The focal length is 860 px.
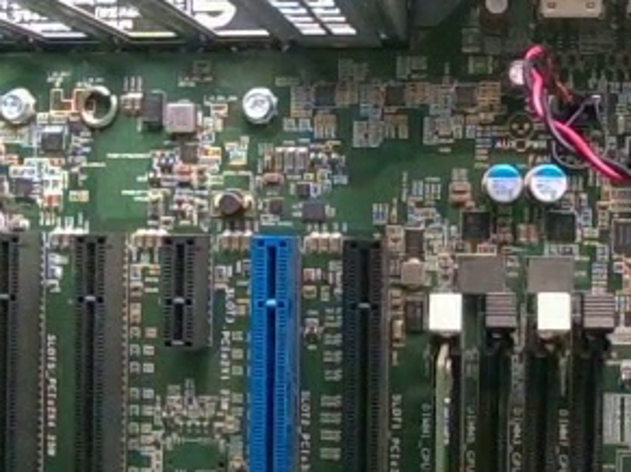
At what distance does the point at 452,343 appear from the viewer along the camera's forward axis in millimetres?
184

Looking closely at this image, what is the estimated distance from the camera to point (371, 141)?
195 mm

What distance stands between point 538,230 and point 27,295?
11.8 centimetres

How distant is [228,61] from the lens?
0.201 m

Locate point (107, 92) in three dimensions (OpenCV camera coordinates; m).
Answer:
(-0.049, -0.034, 0.206)

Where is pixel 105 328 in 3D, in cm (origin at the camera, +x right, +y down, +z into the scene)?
(-4.7, 2.1, 20.2)

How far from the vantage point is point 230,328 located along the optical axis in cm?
20.3

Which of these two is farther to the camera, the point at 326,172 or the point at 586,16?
the point at 326,172

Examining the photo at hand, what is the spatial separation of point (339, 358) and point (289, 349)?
13 mm

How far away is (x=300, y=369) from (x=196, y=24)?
0.080 m

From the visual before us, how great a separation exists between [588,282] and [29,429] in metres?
0.132

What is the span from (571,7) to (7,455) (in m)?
0.159

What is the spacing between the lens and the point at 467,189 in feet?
0.625

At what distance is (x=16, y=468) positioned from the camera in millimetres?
203

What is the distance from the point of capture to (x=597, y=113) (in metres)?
0.169

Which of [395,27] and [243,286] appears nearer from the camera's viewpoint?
[395,27]

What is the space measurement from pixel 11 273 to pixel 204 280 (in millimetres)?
44

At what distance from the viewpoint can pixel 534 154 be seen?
7.39 inches

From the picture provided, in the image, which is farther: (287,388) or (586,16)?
(287,388)

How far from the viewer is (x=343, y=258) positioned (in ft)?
0.618

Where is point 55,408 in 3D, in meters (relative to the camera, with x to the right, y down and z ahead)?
(-0.061, 0.041, 0.211)
